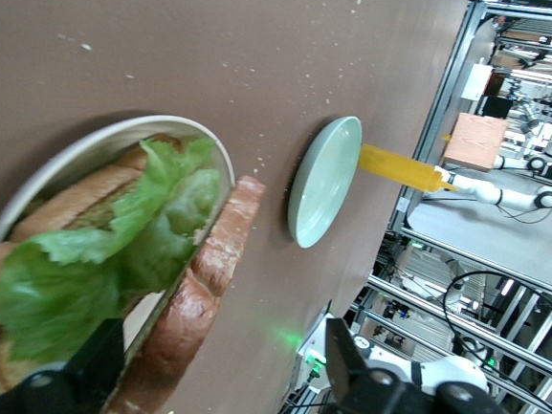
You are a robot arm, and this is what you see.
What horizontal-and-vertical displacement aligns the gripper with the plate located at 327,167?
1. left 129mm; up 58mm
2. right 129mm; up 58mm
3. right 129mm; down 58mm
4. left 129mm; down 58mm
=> 2.
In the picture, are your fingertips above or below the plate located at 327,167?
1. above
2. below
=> 2.
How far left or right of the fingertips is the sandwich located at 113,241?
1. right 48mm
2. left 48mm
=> 2.
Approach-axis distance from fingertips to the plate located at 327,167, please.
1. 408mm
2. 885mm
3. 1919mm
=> 1.
